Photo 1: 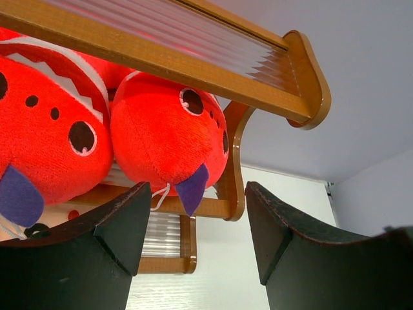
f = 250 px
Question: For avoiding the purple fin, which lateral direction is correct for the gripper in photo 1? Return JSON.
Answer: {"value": "right"}

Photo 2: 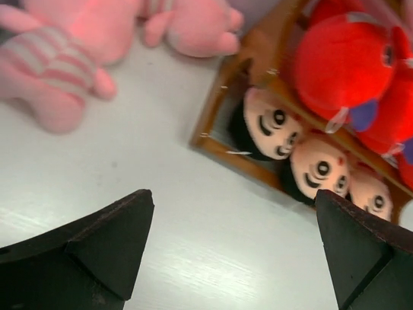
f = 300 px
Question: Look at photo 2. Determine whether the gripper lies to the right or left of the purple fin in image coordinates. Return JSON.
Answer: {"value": "left"}

